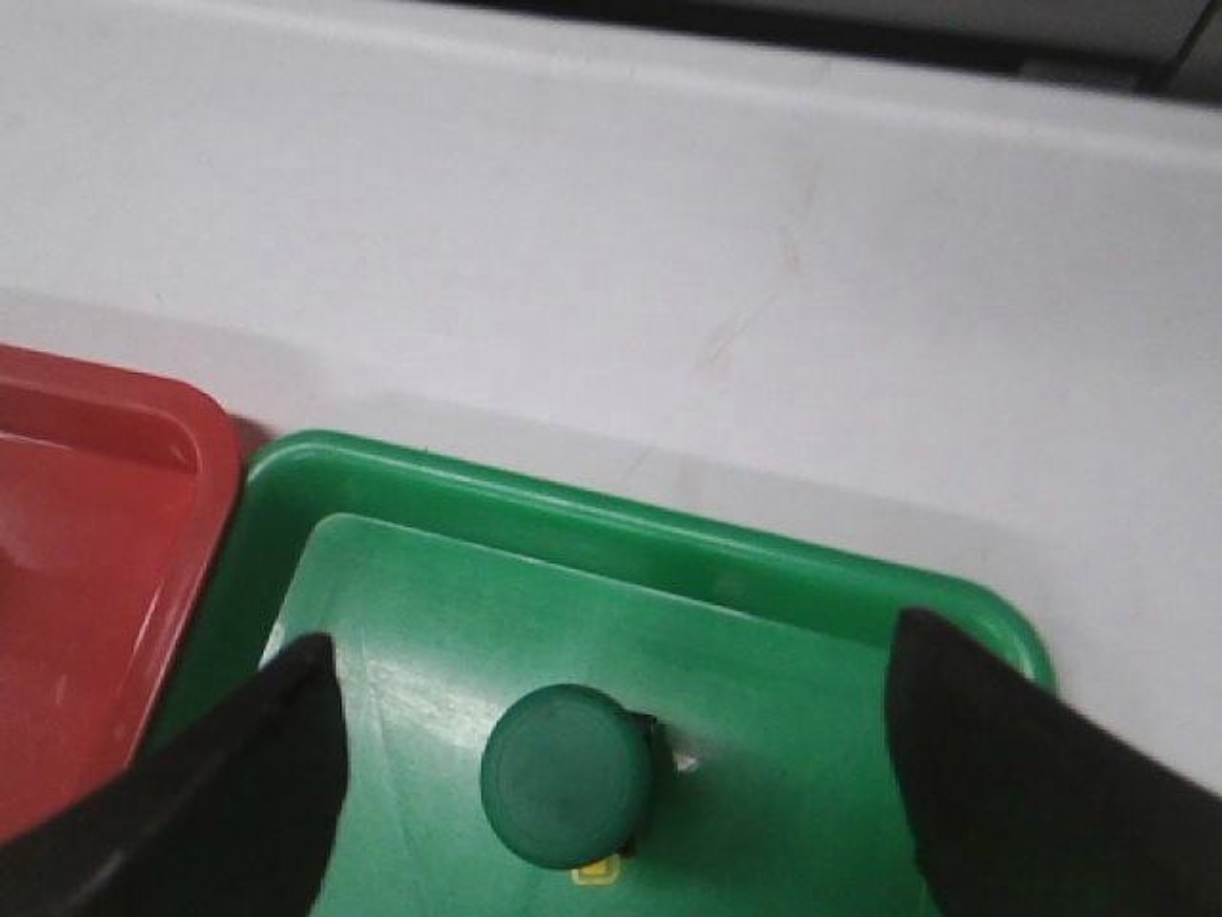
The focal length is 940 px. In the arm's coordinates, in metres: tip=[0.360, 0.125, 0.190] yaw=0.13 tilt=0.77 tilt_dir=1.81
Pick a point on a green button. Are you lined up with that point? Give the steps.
Green button: pixel (566, 768)
Where the gripper would land if it went straight down: (691, 782)
Error right in the picture ~ -0.024 m
Error up in the picture ~ -0.001 m
Picture right, in the arm's axes = (cos(yaw), sin(yaw)) = (cos(0.13), sin(0.13)) = (0.992, 0.130)
Picture up, in the arm's axes = (-sin(yaw), cos(yaw)) = (-0.130, 0.992)
Move = error right * picture right + error up * picture up = -0.024 * (0.992, 0.130) + (-0.001) * (-0.130, 0.992) = (-0.024, -0.004) m
Goal = tip + move = (0.360, 0.125) + (-0.024, -0.004) = (0.336, 0.121) m
Length of the move = sqrt((-0.024)**2 + (-0.004)**2) = 0.024 m
Lined up (within 0.02 m)? 0.024 >= 0.02, so no
